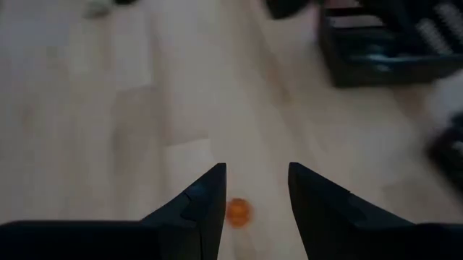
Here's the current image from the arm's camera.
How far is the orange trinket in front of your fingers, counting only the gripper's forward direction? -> 6.4 centimeters
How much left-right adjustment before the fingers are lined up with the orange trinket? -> Left: 0.7 centimeters
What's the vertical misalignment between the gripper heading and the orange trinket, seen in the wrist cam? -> Down: 7.7 centimeters
